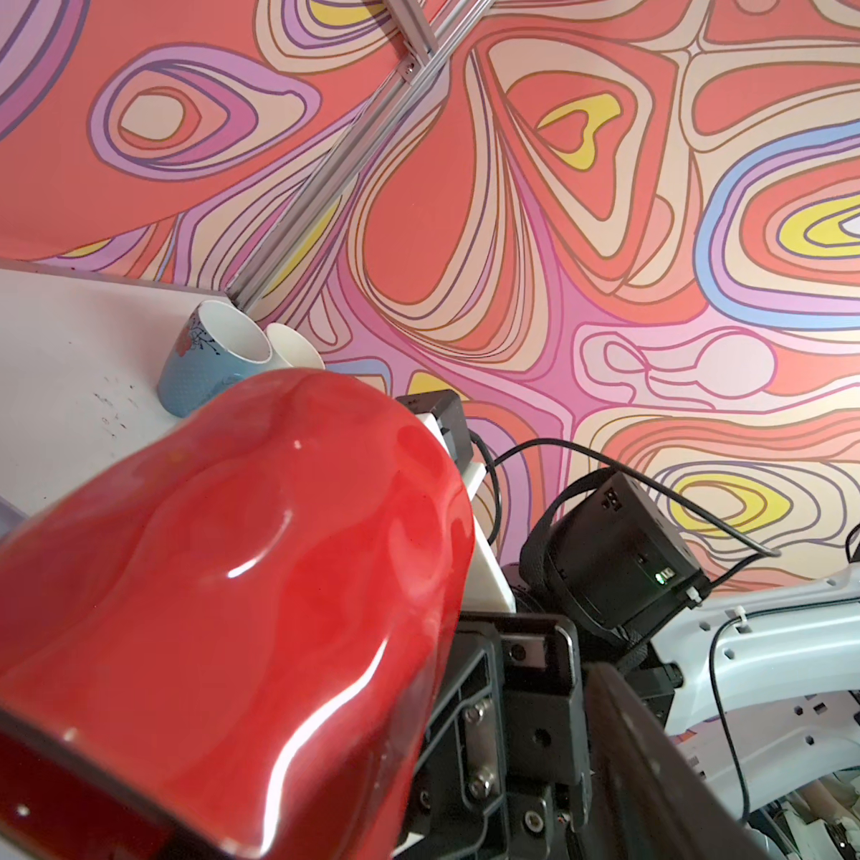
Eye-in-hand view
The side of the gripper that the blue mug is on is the left.
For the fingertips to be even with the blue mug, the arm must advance 38.5 centimetres.
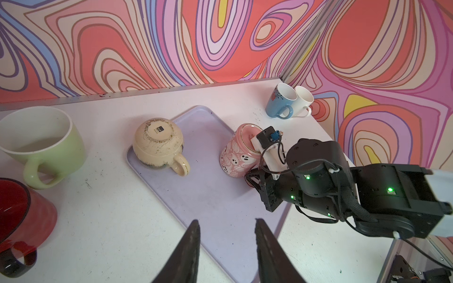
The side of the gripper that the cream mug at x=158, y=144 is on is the left.
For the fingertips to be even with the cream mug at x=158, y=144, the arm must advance 20.7 centimetres.
